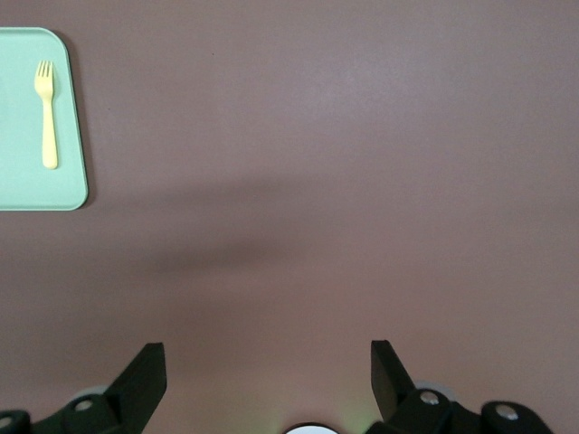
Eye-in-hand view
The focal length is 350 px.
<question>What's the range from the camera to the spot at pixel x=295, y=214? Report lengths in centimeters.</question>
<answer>54.1 cm</answer>
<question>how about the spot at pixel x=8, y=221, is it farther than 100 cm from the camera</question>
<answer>no</answer>
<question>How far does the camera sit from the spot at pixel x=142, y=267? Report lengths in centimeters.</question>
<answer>57.1 cm</answer>
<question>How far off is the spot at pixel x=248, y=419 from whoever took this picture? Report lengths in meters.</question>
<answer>0.633 m</answer>
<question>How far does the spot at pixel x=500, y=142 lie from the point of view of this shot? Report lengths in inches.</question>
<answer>19.8 in</answer>
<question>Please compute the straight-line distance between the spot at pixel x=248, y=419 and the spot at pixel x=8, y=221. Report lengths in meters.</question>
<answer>0.530 m</answer>
